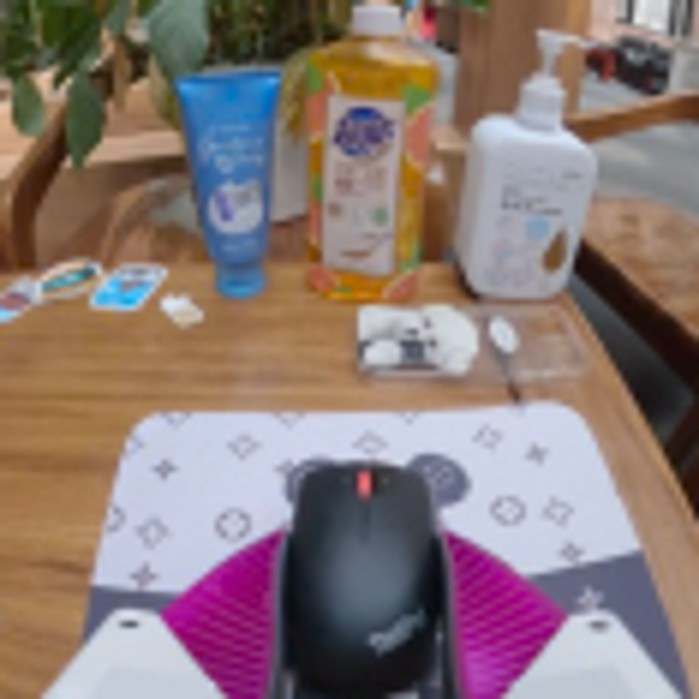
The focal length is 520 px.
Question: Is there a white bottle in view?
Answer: Yes.

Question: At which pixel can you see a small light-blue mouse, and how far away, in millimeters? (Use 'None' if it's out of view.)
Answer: None

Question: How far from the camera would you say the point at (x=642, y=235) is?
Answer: Around 908 millimeters.

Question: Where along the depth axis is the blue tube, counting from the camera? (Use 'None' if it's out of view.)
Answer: Around 322 millimeters.

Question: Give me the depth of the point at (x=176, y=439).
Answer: Around 269 millimeters.

